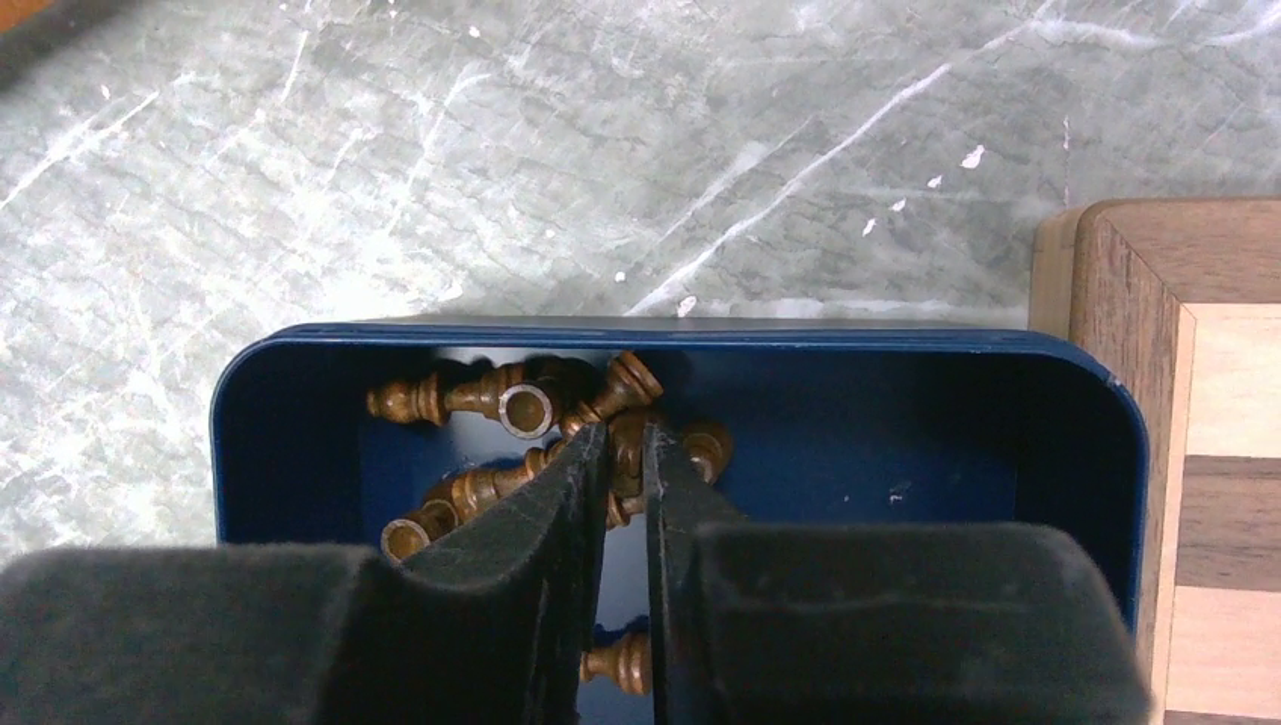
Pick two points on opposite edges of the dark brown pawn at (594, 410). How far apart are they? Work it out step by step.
Physical size: about 2.6 cm
Opposite edges: (565, 434), (647, 369)
Size in pixels = sqrt((647 - 565)^2 + (434 - 369)^2) = 105 px
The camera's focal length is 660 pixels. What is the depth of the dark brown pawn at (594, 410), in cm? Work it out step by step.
Depth = focal length * physical size / size in pixels = 660 * 2.6 / 105 = 16.3 cm
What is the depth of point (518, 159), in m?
0.182
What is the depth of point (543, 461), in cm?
17.4
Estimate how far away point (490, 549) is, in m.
0.079
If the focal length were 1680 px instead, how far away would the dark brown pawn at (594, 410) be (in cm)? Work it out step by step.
Depth = focal length * physical size / size in pixels = 1680 * 2.6 / 105 = 41.6 cm
